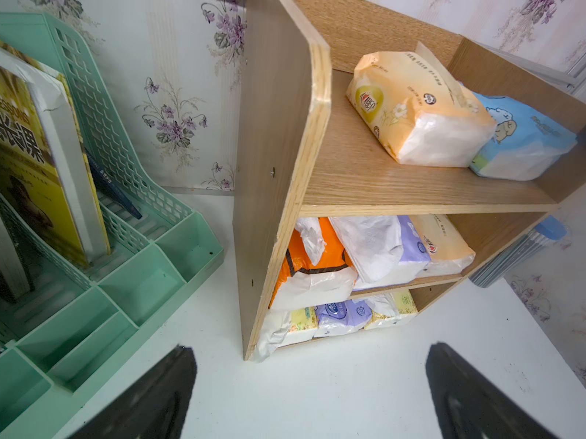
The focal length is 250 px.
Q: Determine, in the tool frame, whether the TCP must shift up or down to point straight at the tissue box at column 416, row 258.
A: Move down.
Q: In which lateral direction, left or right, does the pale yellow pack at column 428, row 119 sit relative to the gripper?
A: My answer: right.
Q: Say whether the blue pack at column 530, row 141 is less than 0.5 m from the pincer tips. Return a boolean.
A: true
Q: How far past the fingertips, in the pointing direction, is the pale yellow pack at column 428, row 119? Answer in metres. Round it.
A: Roughly 0.15 m ahead of the tips.
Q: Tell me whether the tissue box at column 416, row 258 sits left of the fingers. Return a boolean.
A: false
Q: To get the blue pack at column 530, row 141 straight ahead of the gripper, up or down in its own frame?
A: Move the gripper up.
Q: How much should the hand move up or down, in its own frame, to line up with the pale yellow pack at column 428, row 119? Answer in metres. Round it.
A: The gripper should go 0.06 m up.
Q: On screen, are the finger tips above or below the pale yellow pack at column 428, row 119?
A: The finger tips appear below the pale yellow pack at column 428, row 119 in the image.
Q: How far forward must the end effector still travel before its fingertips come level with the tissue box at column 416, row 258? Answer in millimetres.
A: Estimated 178 mm.
